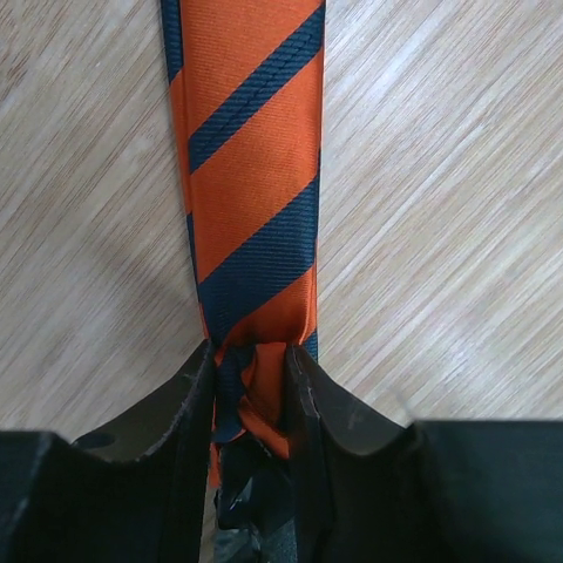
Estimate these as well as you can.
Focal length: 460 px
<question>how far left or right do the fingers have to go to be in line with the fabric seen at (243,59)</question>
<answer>Left 1 millimetre.</answer>
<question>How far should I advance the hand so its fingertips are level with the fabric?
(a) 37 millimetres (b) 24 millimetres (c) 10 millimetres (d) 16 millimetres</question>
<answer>a</answer>
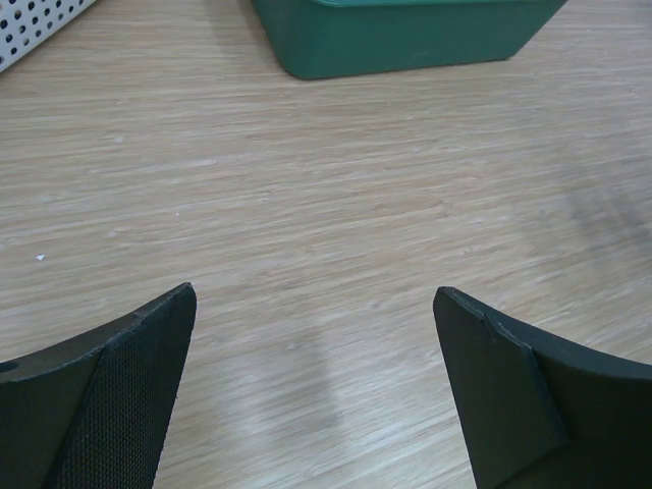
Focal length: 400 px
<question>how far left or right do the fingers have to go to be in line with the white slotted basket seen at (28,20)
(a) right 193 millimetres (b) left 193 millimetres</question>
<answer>b</answer>
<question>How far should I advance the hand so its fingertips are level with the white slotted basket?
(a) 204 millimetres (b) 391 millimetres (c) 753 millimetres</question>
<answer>a</answer>
